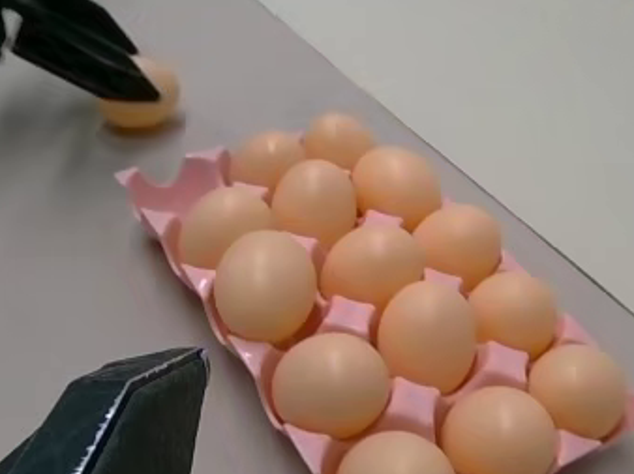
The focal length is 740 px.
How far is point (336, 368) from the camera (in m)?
0.255
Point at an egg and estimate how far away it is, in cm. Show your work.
Position in the image: (498, 431)
Edges: (446, 418), (553, 453)
Size in the image = √((553 − 446)² + (453 − 418)²) = 113 px
Real size ≈ 3.9 cm
Distance from the camera = focal length × real size ÷ size in the image = 740 × 3.9 ÷ 113 = 25.5 cm
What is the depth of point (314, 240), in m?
0.320
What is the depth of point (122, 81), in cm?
38.7
